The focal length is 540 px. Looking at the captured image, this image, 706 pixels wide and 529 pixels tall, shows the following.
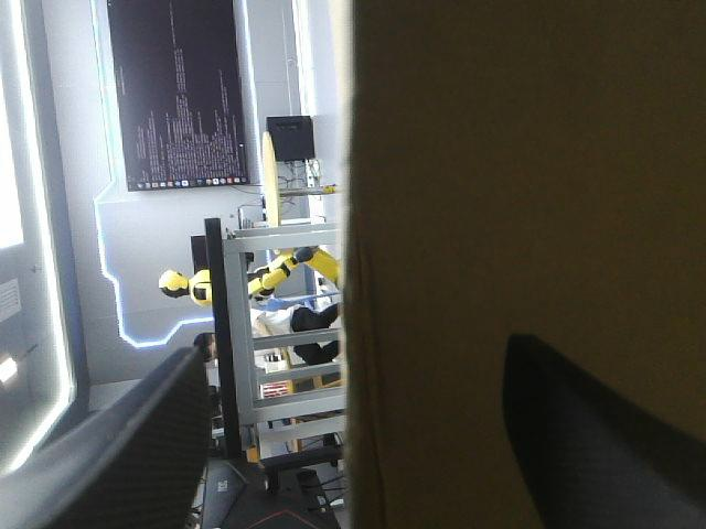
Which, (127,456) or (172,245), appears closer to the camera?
(127,456)

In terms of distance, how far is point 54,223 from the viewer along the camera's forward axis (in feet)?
16.382

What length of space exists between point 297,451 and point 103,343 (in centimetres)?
442.6

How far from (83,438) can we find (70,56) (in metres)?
5.709

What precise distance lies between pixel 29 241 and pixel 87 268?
2.001 feet

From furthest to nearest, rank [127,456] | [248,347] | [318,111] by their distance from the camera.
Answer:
[318,111]
[248,347]
[127,456]

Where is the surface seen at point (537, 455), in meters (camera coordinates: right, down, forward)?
(0.035, 0.040, 0.102)

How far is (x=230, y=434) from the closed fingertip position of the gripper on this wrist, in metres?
1.617

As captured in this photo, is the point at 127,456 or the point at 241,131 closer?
the point at 127,456

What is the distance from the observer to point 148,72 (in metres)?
5.054

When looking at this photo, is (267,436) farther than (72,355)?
No

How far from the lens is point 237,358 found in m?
1.581

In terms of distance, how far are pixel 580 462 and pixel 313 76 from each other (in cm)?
514.0

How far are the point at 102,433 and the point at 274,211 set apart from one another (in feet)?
13.139

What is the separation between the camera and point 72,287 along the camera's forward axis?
5237mm

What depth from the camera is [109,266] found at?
5.292 m

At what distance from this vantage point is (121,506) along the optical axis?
0.257 ft

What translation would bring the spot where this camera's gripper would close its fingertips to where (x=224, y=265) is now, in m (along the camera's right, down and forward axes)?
(-0.358, 0.048, 1.444)

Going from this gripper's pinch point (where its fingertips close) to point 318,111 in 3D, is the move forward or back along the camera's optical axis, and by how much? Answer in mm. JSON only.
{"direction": "forward", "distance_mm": 4830}

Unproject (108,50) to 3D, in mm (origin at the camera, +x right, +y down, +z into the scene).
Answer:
(-2176, -1702, 4993)

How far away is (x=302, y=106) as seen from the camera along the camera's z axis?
5.277 m

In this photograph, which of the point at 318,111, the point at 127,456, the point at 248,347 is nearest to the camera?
the point at 127,456

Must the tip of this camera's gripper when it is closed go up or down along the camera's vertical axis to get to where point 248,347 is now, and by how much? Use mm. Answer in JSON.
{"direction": "down", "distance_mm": 290}

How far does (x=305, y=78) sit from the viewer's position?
5.181 m

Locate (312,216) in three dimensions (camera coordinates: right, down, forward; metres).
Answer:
(-0.313, -0.180, 4.707)

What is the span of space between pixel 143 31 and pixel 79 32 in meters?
0.551

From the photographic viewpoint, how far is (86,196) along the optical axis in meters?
5.141
